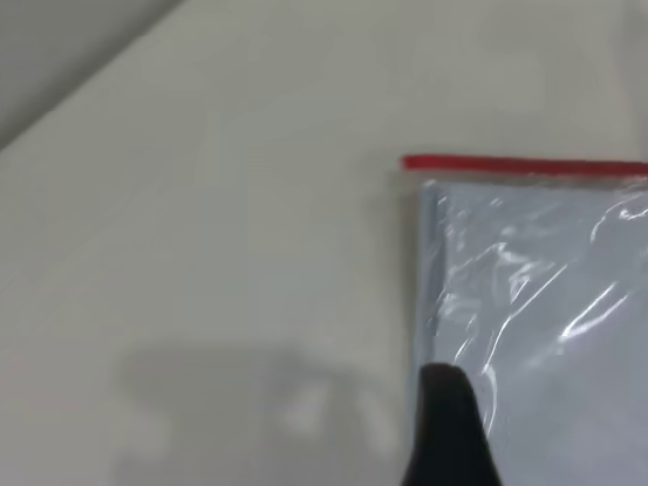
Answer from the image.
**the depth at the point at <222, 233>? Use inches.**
Around 17.0 in.

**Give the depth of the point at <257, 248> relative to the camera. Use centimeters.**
Around 43.1 cm.

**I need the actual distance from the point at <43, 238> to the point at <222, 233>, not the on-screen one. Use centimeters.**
Around 10.2 cm.

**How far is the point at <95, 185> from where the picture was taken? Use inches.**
Around 16.9 in.

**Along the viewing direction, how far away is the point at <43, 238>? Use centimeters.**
Around 42.1 cm.

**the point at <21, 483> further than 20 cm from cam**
Yep.

